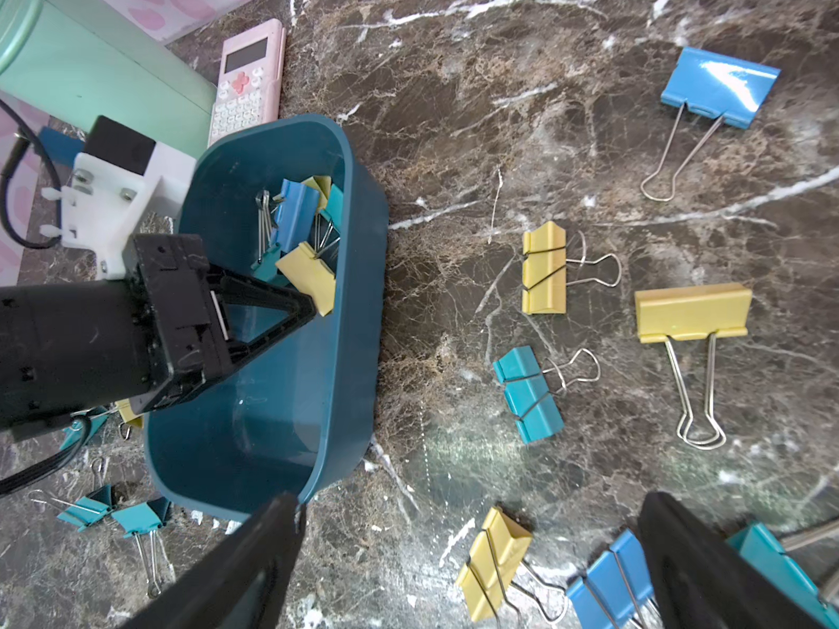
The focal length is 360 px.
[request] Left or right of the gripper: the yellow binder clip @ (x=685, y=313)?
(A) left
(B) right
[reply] (B)
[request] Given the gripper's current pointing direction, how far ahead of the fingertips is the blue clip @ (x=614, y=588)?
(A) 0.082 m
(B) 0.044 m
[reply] (B)
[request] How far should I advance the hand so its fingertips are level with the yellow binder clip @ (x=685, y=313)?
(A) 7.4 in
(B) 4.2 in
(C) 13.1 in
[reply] (B)
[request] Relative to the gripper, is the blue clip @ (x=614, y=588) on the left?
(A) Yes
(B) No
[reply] (B)
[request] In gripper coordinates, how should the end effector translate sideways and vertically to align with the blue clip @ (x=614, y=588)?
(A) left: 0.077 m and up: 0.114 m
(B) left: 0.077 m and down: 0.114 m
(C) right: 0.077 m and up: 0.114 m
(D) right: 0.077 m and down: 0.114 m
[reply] (D)
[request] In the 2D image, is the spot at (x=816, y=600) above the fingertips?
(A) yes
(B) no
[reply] (B)
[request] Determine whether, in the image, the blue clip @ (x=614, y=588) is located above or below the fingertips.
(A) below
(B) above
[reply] (A)
